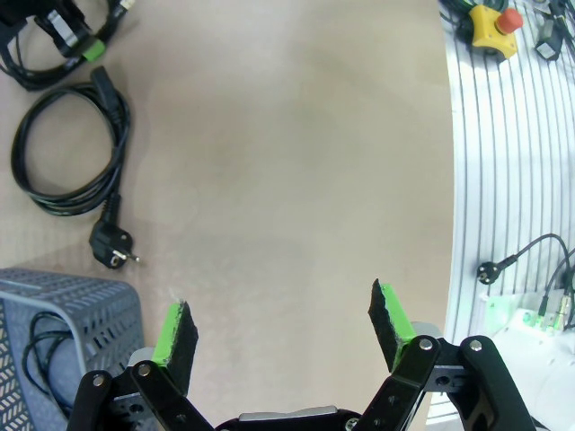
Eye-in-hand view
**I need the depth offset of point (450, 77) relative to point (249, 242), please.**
The range offset of point (450, 77) beyond point (249, 242) is 151 millimeters.

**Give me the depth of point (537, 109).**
The distance between the lens and point (537, 109) is 452 millimeters.

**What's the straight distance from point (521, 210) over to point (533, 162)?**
The direct distance between point (521, 210) and point (533, 162) works out to 93 millimeters.

